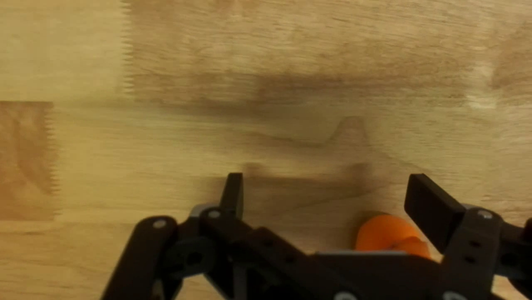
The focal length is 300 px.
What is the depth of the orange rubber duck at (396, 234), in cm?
17.6
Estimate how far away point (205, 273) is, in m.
0.12
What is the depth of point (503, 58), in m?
0.18
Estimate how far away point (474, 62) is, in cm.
17.8
